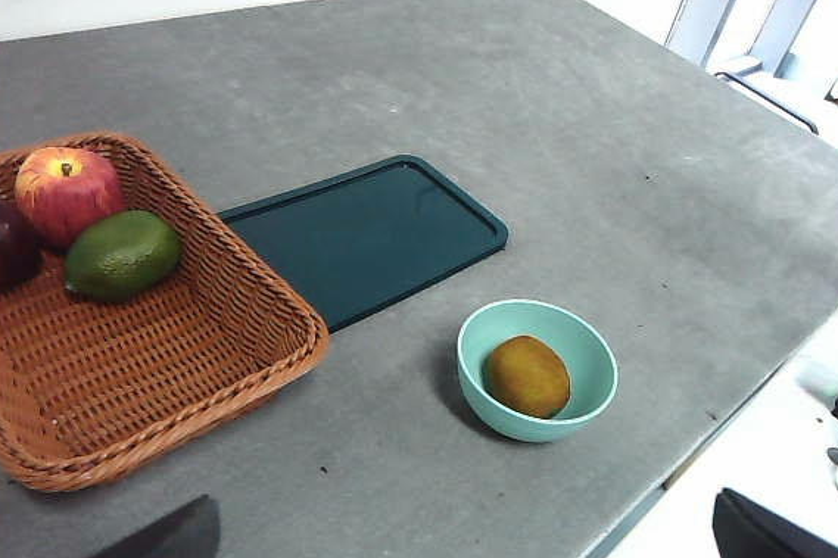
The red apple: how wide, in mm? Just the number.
68
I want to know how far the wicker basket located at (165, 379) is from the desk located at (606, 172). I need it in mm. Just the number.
545
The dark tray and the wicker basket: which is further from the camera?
dark tray
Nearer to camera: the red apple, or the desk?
red apple
